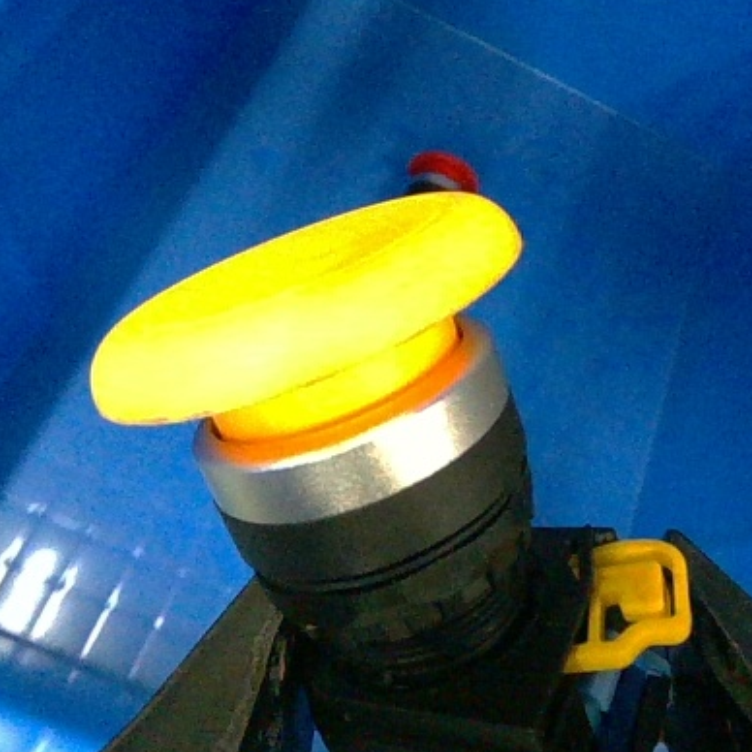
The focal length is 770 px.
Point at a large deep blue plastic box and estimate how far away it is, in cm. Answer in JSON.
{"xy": [700, 105], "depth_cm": 47.8}
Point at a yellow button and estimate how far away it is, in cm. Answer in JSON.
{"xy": [287, 338], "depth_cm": 6.2}
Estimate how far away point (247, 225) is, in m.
0.400
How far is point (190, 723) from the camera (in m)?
0.066
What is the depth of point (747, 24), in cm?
42.8
